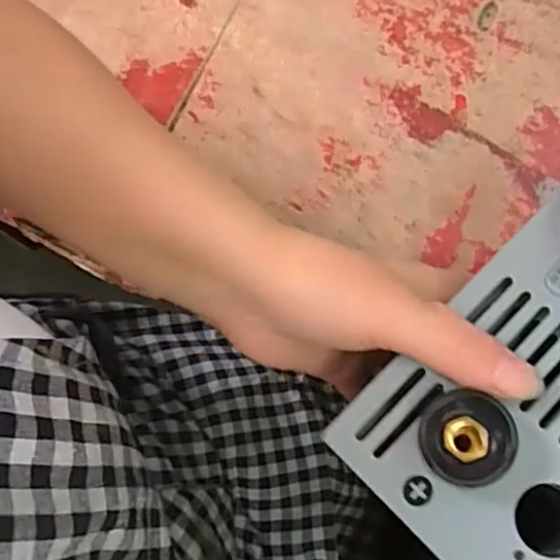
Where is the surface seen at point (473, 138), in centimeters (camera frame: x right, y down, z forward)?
(10.6, -7.8, 34.8)

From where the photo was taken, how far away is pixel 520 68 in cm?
35.6

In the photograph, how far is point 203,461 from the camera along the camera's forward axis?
1.320ft

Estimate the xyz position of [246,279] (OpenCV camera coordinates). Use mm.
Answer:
(-11, 0, 228)

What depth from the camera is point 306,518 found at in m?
0.425

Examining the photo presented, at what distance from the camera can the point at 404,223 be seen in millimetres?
339

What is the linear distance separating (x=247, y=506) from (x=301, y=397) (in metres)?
0.082

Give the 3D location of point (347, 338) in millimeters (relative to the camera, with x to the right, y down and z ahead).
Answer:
(24, 20, 221)

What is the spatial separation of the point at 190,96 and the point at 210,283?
0.158 meters

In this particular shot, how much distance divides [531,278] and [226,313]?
112mm

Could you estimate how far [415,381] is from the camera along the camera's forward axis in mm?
218

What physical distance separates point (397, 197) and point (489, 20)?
120 millimetres

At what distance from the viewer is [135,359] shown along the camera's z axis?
16.01 inches

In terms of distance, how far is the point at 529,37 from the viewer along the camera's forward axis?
0.359 m

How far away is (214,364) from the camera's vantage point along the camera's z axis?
44.6 cm

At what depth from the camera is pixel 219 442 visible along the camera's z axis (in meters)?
0.419

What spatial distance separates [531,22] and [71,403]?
31.8cm
